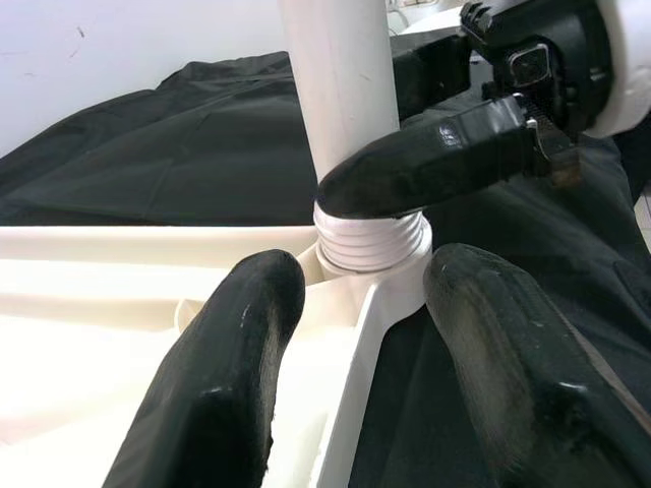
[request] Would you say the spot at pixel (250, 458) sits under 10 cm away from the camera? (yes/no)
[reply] yes
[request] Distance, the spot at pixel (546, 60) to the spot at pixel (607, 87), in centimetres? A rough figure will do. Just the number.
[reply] 2
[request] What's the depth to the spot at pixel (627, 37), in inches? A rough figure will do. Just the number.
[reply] 5
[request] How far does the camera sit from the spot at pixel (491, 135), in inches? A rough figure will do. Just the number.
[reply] 5
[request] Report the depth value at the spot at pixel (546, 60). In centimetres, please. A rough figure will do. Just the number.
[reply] 13
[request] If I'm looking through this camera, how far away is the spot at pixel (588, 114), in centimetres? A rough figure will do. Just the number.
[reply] 14
